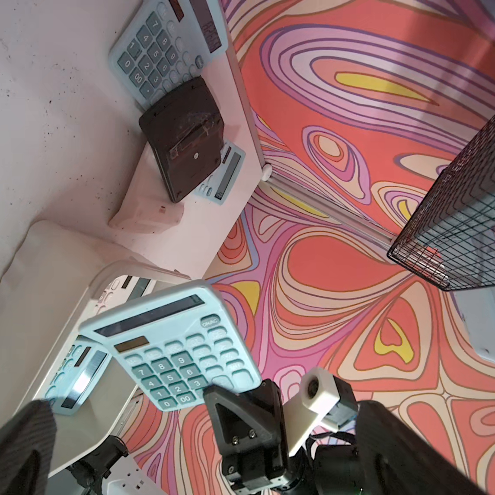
how far till the fingertips are even with the light blue calculator at column 171, row 336
[cm]
Answer:
13.3
Is the light blue calculator at column 171, row 336 left or right of the gripper, and by how much? [cm] Count right as positive.
Answer:
-4.3
